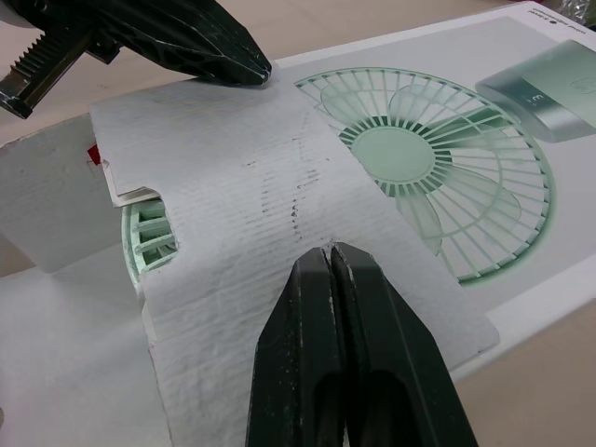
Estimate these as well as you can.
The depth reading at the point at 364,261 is 8.4 centimetres.
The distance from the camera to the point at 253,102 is 14.1 centimetres.
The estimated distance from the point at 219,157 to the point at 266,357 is 7.8 centimetres.
